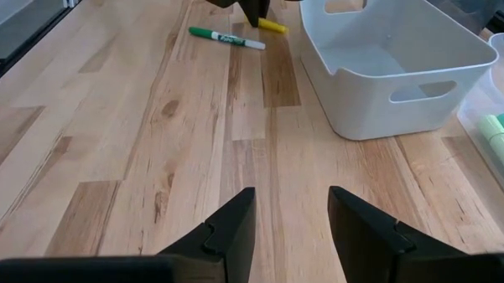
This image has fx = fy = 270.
How far must the arm move sideways so the gripper is aligned with the yellow marker located at 267,24 (mm)? Leave out the unit. Count left as positive.
=> 16
Aligning with the white bin located at 395,61. Lateral correction? Vertical correction (mm)? Leave out the unit. Count left and up as positive.
=> (-158, 42)
By how much should the gripper move forward to bring its tips level with the green marker located at 203,33 (mm)? Leave out the unit.
=> 377
What lateral offset separates the green marker located at 203,33 from the gripper's fingertips (mm)? Leave out the unit. Use signs: + is left.
=> 118
Which one, up or down in the camera frame, makes the tool point straight at the yellow marker located at 267,24?
=> up
